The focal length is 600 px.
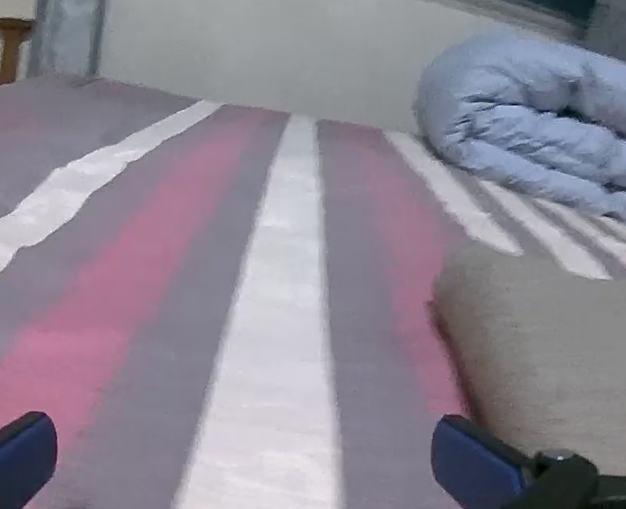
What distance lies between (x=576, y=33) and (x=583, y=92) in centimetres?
110.2

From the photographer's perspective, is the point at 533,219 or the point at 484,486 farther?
the point at 533,219

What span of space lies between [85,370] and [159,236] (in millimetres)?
196

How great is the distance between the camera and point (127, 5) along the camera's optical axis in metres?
1.668

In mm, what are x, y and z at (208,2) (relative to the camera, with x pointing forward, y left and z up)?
(1692, 304, 772)

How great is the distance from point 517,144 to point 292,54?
3.209 feet

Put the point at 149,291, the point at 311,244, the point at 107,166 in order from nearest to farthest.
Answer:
the point at 149,291 < the point at 311,244 < the point at 107,166

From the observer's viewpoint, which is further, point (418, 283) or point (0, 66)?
point (0, 66)

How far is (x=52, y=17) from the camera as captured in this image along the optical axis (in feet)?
5.089

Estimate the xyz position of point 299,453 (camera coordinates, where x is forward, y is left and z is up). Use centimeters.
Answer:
(23.0, 0.5, -7.9)

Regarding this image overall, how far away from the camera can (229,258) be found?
420 millimetres

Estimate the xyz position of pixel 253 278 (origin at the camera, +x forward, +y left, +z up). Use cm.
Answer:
(39.3, 3.9, -1.6)

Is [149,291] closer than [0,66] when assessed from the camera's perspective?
Yes

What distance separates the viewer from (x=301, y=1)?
5.627 ft

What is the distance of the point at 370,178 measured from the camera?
78.6cm

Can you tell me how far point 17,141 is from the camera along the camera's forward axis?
25.24 inches

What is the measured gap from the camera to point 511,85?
37.87 inches

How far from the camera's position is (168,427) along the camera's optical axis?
22.8cm

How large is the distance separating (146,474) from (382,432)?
10.5 cm

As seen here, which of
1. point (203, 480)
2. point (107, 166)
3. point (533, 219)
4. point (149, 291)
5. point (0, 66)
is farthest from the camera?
point (0, 66)

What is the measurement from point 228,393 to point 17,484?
157mm

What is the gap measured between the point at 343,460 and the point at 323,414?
35 millimetres

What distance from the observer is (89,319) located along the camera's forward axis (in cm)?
29.8
